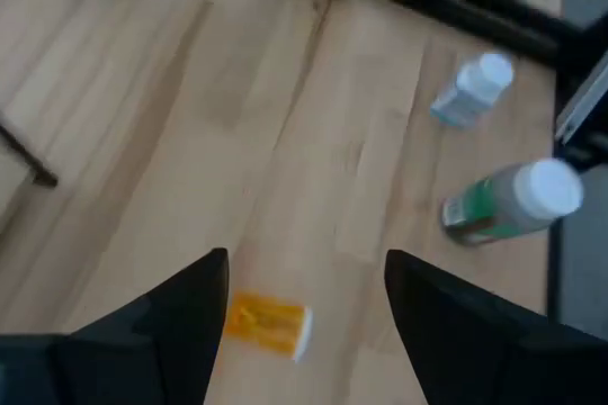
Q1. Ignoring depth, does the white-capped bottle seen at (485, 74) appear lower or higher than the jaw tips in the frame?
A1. higher

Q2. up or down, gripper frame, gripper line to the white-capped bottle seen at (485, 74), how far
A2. up: 5.5 cm

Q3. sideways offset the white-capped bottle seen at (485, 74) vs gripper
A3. right: 19.9 cm

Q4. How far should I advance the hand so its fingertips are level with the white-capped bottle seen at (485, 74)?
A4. approximately 29.6 cm

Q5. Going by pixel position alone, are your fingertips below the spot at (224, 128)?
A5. yes

